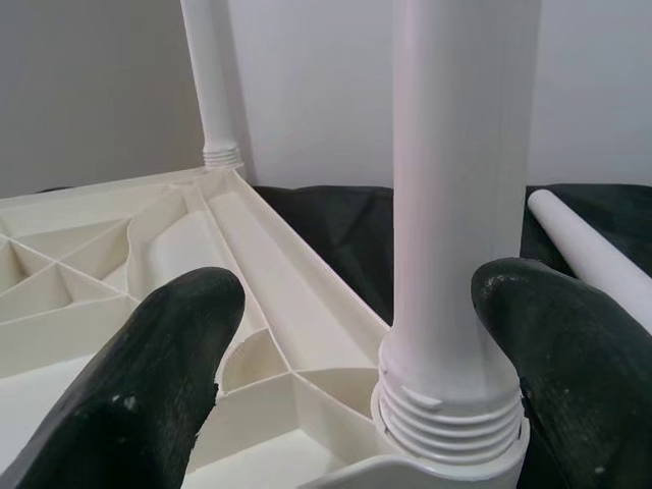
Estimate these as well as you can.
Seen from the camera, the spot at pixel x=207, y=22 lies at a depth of 21.7 inches.
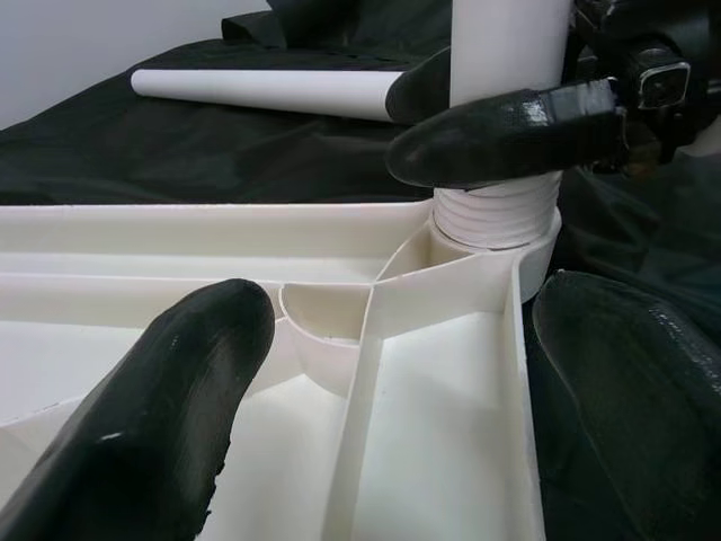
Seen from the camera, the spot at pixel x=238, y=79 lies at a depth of 14.1 inches.
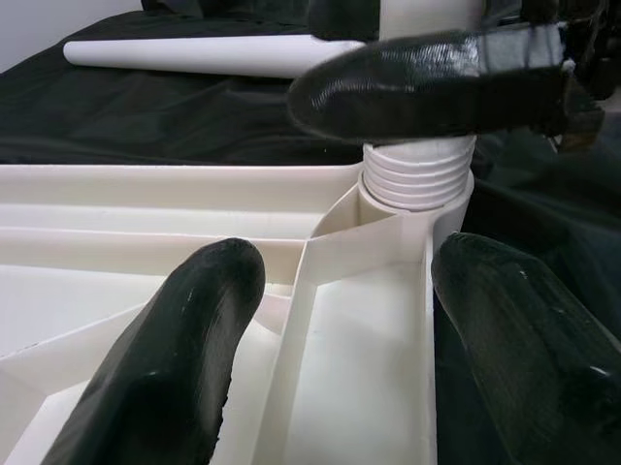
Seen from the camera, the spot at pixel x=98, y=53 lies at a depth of 17.3 inches.
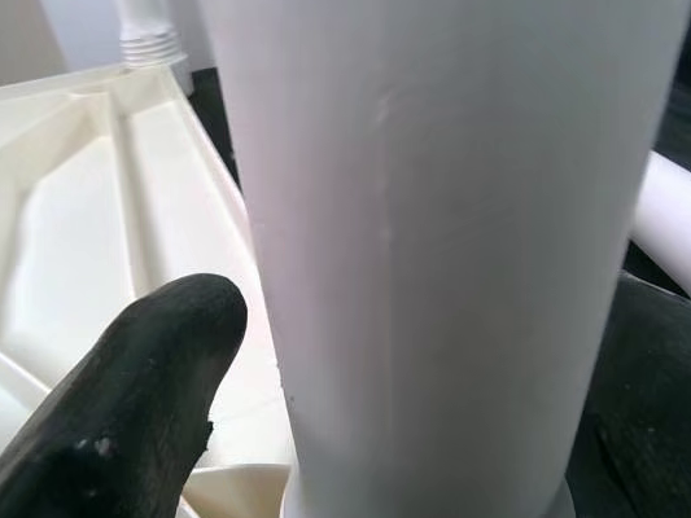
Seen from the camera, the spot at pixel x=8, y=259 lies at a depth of 10.6 inches.
